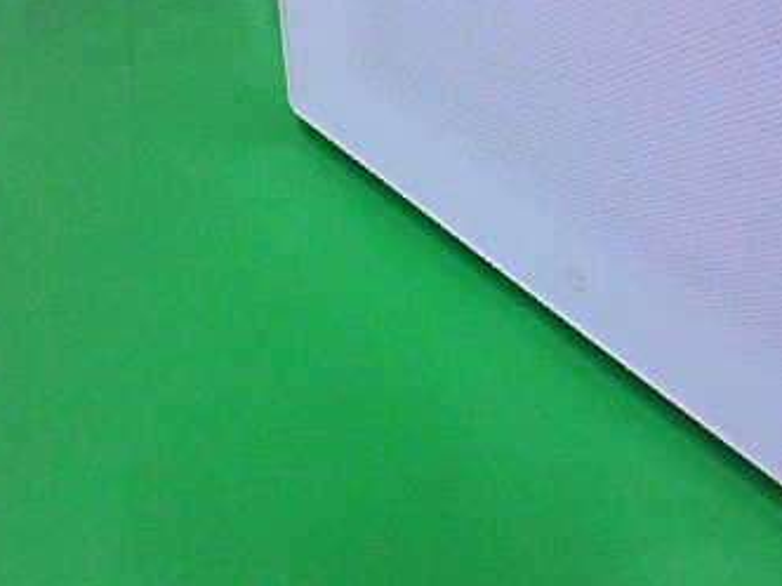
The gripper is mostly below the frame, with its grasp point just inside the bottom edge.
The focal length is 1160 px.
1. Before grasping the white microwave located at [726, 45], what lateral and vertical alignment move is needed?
100 millimeters right and 23 millimeters up should do it.
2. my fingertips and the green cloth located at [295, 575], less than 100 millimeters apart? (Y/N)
N
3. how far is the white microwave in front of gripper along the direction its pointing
194 millimeters more.
